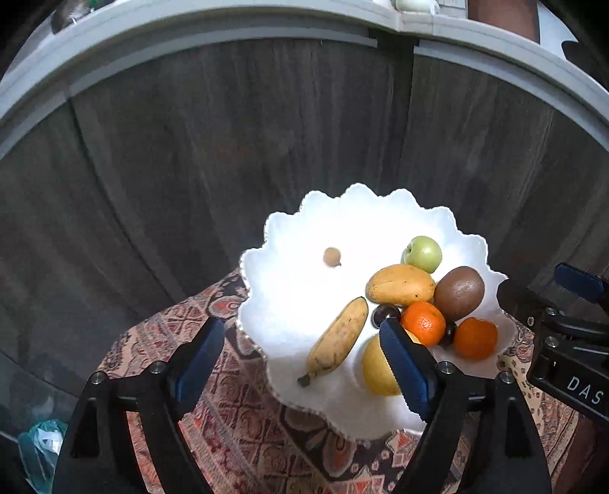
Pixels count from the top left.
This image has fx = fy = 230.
<question>How far away from the viewer does the kiwi at 459,292 sit in cm?</question>
<answer>Looks like 19.6 cm.</answer>
<question>Quick one: depth of the patterned cloth at 228,418 in cm?</question>
<answer>It's roughly 17.4 cm from the lens.</answer>
<question>How far does the camera sit from the green apple at 423,253 in cm?</question>
<answer>About 24.2 cm from the camera.</answer>
<question>So how far away from us is the white scalloped bowl at 289,243 in this picture in cm?</question>
<answer>I'd estimate 25.6 cm.</answer>
<question>How far is the banana at 338,336 away from the white scalloped bowl at 289,243 in cm?</question>
<answer>About 11.3 cm apart.</answer>
<question>depth of the mango at 400,285
Answer in cm.</question>
<answer>Roughly 22.6 cm.</answer>
<question>Please identify which of the banana at 338,336 and the small brown round fruit at 332,257 is nearest the camera.</question>
<answer>The nearer one is the banana.</answer>
<question>Distance from camera: which is greater, pixel 273,358 or pixel 248,274?</question>
<answer>Pixel 248,274 is further.</answer>
